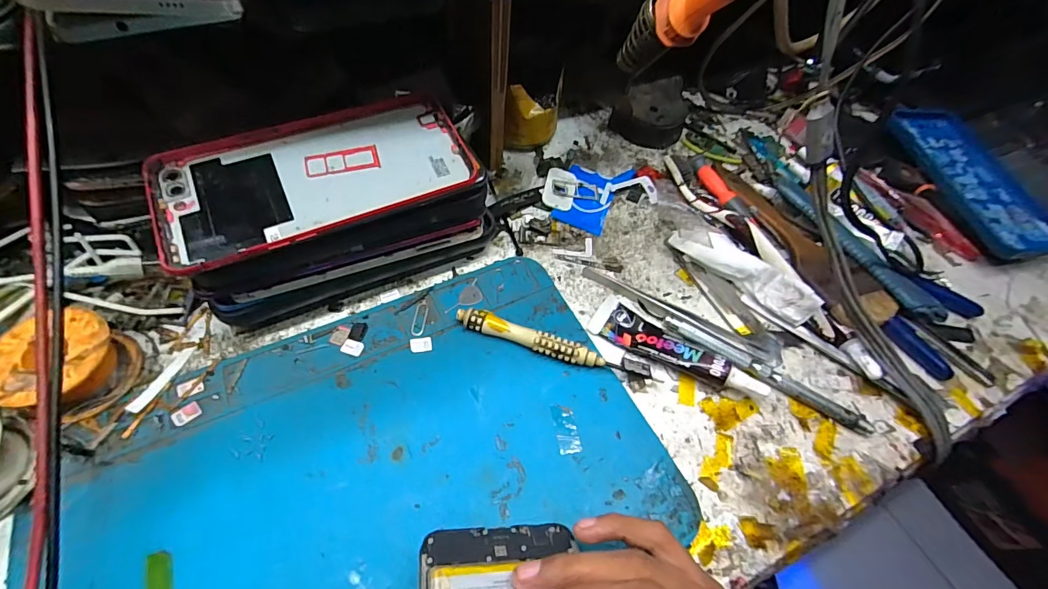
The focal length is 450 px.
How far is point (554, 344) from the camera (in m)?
0.27
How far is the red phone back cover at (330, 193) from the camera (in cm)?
23.7
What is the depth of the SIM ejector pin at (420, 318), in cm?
28.4
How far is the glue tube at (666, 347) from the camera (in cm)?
27.9
